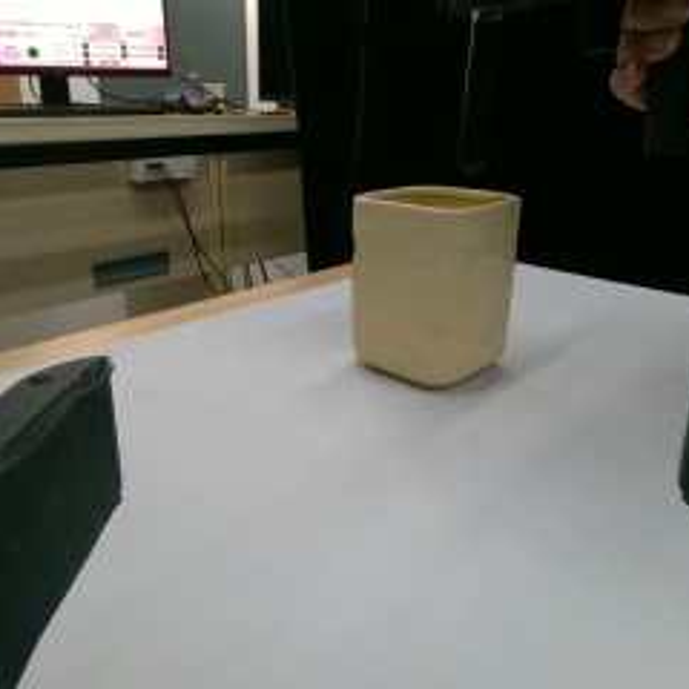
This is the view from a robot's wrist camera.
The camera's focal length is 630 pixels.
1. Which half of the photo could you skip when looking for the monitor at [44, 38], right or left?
right
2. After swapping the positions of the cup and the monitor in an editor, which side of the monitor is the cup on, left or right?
left
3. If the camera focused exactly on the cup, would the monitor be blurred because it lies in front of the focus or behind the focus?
behind the focus
